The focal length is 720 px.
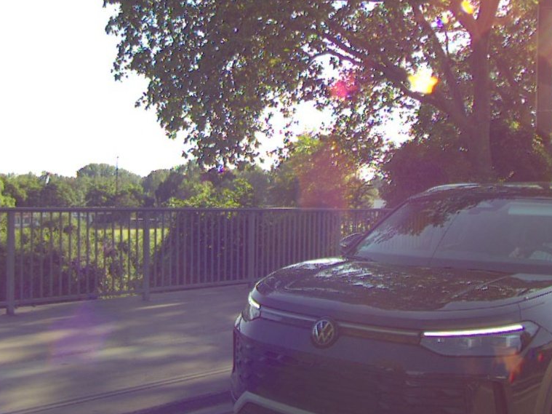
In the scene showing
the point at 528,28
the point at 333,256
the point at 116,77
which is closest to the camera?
the point at 333,256

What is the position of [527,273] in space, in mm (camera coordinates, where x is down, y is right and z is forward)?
(339, 1297, 4088)

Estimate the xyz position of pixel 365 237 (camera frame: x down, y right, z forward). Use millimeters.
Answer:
(217, 644, 5589)

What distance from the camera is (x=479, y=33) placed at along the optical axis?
63.3 ft

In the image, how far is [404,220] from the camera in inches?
217

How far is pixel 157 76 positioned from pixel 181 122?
2303 mm

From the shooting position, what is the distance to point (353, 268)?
4.54 meters

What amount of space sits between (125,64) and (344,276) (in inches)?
523

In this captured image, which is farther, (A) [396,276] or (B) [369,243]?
(B) [369,243]

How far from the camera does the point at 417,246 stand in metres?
5.27

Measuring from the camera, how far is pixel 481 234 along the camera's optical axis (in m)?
6.20

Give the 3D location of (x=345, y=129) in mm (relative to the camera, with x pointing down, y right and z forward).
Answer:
(-2641, 2350, 26126)

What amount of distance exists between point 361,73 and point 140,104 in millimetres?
9608

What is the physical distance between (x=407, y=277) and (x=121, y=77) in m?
13.4

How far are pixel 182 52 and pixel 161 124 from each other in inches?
72.0

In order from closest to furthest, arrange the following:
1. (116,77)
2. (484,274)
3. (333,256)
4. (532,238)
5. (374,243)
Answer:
(484,274), (333,256), (374,243), (532,238), (116,77)

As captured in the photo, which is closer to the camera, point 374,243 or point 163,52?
point 374,243

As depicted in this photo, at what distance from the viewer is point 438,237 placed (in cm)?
619

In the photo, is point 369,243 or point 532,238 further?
point 532,238

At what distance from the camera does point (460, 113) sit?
2061 centimetres

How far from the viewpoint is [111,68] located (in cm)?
1664

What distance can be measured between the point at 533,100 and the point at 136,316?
844 inches

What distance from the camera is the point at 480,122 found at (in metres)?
20.7
